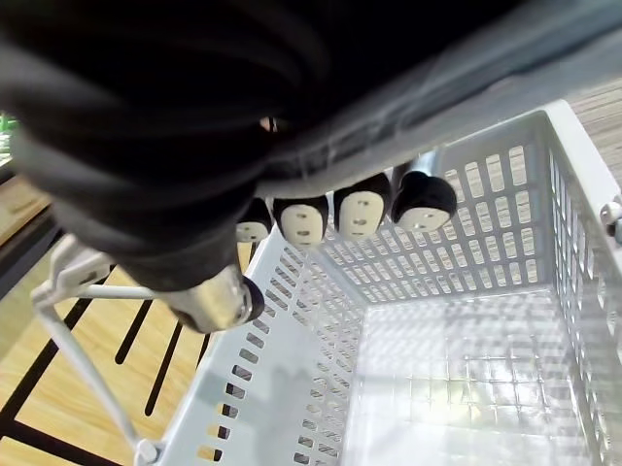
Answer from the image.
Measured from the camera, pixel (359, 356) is 370 millimetres away.
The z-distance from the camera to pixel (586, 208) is 147 millimetres.
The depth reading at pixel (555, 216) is 227 millimetres.
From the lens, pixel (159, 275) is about 71 millimetres away.
